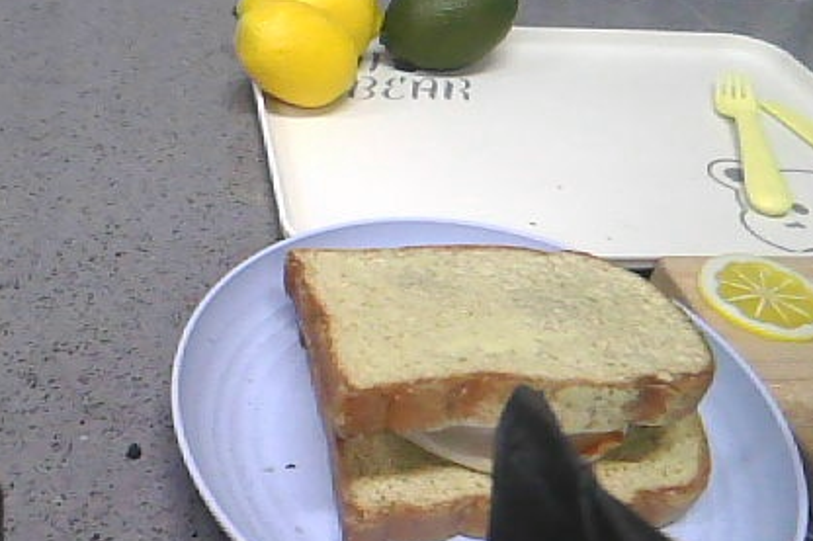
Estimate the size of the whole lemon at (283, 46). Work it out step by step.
Actual size ~ 7.5 cm
Edges: (238, 23), (353, 81)
Apparent size = sqrt((353 - 238)**2 + (81 - 23)**2) = 129 px
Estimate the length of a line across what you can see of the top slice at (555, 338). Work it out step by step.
Actual size ~ 14.3 cm
Edges: (306, 342), (703, 336)
Apparent size = sqrt((703 - 306)**2 + (342 - 336)**2) = 397 px
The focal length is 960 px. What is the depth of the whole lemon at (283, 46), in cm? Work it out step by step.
Distance = focal length * actual size / apparent size = 960 * 7.5 / 129 = 55.8 cm
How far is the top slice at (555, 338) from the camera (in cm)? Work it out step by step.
Distance = focal length * actual size / apparent size = 960 * 14.3 / 397 = 34.6 cm
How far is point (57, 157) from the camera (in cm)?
51.7
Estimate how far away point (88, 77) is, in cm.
59.3
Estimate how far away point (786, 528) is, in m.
0.319
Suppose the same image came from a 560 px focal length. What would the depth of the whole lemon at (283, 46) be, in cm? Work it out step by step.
Distance = focal length * actual size / apparent size = 560 * 7.5 / 129 = 32.6 cm
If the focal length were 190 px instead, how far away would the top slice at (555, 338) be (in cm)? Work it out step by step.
Distance = focal length * actual size / apparent size = 190 * 14.3 / 397 = 6.8 cm
